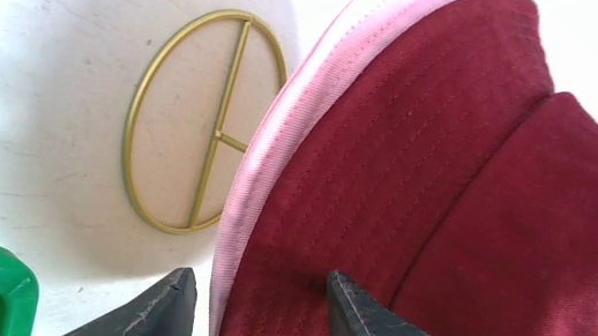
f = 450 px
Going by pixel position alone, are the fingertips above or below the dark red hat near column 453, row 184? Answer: Below
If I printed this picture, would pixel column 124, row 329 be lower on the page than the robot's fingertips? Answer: Yep
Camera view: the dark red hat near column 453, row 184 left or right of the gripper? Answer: Right
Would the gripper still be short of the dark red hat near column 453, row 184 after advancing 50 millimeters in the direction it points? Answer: Nope
